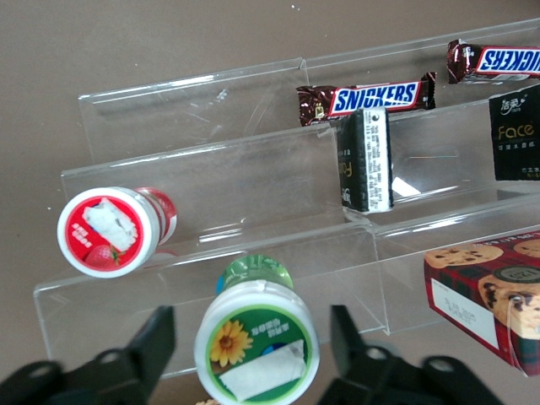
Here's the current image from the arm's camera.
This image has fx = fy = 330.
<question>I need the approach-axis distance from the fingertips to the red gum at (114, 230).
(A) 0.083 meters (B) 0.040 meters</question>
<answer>B</answer>
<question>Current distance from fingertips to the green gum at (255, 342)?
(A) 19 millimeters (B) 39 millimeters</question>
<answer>A</answer>
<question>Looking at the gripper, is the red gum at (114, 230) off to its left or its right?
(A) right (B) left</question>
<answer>B</answer>
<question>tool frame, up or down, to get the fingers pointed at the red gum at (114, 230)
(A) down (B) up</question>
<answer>B</answer>
